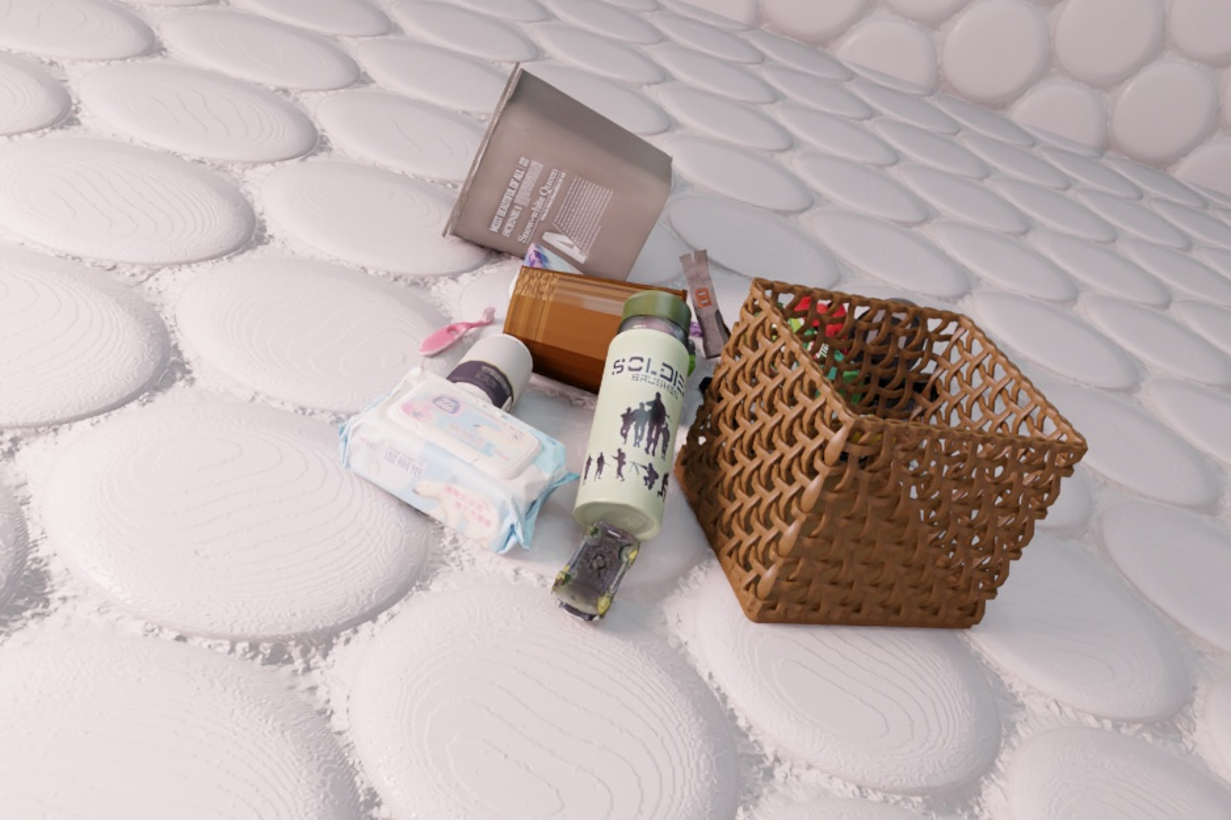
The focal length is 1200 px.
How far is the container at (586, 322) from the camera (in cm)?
121.9
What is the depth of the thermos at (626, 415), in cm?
107.2
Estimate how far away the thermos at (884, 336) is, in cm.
143.9
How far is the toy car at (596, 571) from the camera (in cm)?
96.5
